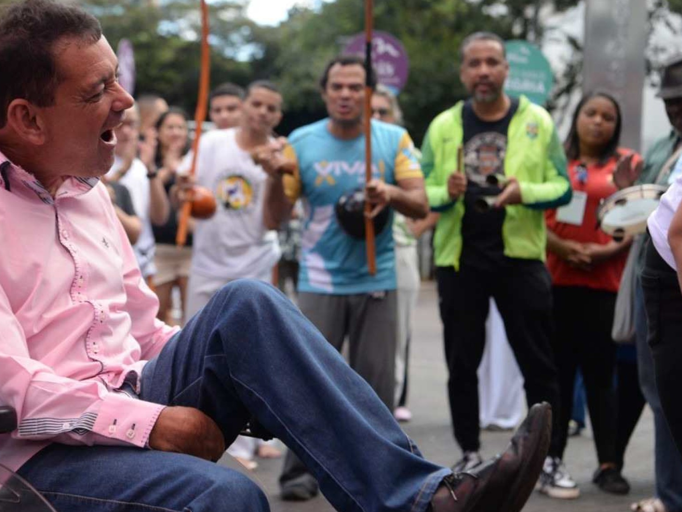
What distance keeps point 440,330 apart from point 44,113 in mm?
9840

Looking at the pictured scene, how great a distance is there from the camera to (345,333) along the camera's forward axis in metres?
5.75

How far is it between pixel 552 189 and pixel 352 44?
743cm

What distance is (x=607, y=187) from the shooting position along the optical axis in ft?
20.2

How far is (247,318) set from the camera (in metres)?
2.75

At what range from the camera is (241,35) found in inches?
1764

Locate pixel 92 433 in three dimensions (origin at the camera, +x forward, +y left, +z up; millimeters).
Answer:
(2678, 567, -404)

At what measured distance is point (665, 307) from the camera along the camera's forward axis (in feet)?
10.5

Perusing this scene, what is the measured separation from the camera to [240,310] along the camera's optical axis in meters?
2.76

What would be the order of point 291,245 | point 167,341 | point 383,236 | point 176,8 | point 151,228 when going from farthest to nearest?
point 176,8
point 291,245
point 151,228
point 383,236
point 167,341

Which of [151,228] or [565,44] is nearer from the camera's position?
[151,228]

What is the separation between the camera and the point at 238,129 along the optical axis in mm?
6764

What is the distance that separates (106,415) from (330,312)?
300 centimetres

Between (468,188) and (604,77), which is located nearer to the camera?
(468,188)

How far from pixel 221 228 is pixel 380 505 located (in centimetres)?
406

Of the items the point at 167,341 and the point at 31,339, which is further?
the point at 167,341

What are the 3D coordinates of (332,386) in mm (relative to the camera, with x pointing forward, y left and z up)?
(2668, 18, -295)

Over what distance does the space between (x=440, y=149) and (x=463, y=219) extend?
39cm

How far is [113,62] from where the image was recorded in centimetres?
295

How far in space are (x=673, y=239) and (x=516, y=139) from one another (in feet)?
11.1

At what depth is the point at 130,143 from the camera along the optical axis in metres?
6.94

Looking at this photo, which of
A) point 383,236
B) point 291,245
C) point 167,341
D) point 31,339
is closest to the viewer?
point 31,339

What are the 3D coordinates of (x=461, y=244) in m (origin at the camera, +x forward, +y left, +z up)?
(5.83, -0.60, 0.06)
